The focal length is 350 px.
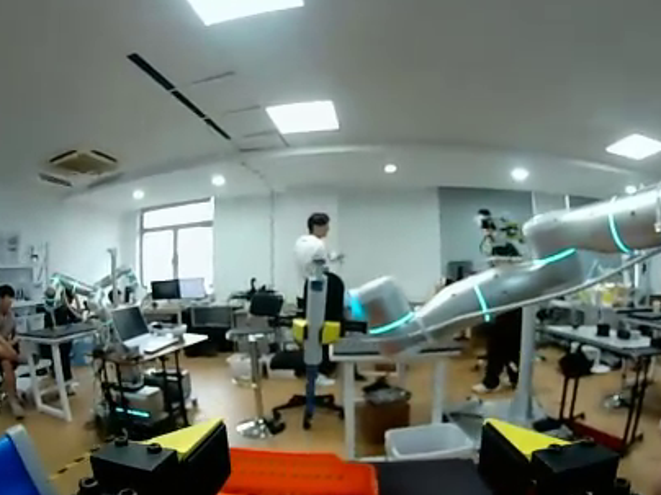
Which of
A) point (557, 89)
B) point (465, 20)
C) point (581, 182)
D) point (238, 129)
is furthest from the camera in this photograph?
point (581, 182)

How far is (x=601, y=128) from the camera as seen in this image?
104.83 inches

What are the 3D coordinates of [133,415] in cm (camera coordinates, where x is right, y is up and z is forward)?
(-152.6, -120.3, 209.5)

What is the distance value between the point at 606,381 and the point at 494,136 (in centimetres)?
300.9

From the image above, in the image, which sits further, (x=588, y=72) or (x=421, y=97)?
(x=421, y=97)

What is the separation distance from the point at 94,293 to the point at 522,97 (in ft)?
12.68

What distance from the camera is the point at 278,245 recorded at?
5436 mm

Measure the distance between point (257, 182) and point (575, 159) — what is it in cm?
440.3

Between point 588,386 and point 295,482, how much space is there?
3.58 meters

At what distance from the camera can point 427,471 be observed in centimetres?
56.8

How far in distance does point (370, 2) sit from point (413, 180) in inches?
144.18

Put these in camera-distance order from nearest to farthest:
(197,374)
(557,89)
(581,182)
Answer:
(557,89)
(197,374)
(581,182)

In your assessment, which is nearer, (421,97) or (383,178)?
(421,97)

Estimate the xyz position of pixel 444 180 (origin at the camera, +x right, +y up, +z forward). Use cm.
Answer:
(167.9, 104.2, 497.0)

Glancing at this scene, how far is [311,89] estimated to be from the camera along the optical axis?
104.35 inches

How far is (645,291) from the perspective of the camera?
3274 millimetres

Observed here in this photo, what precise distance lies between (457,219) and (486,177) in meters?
0.91

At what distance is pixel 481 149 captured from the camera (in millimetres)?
3700

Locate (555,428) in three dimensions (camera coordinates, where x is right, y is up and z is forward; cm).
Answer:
(150.3, -116.4, 172.3)

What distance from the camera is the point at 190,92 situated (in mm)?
2449

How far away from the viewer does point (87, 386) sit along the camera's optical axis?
298.7cm

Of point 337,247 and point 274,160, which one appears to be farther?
point 337,247

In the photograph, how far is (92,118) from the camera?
2.44 m
